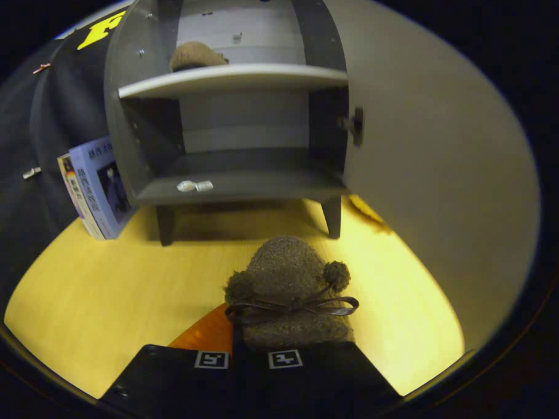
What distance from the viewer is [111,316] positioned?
173mm

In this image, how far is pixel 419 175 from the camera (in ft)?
0.48

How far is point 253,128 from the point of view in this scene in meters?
0.51

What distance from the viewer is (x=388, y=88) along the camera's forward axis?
0.15m

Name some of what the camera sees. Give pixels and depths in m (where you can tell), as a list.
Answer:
- brown fuzzy shoe [291,293]
- small pale scrap [194,185]: 0.284 m
- grey shoe cabinet [233,189]: 0.273 m
- yellow wooden floor [111,281]: 0.232 m

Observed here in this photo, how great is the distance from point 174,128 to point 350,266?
51.6 cm

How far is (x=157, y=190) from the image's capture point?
275 mm

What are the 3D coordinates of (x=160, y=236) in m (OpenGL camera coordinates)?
(-0.220, -0.058, -0.327)

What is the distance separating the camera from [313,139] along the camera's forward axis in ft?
1.59

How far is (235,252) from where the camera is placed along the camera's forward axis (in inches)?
12.79

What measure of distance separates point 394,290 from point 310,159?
333mm

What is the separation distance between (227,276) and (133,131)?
30.9cm

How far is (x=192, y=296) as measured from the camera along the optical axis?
9.36 inches

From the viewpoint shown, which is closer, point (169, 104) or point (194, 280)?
point (194, 280)

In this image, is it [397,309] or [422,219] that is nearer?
[422,219]

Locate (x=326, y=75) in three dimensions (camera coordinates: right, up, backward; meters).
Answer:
(0.073, 0.210, -0.213)

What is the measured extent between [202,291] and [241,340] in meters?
0.19

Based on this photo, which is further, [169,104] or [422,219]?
[169,104]
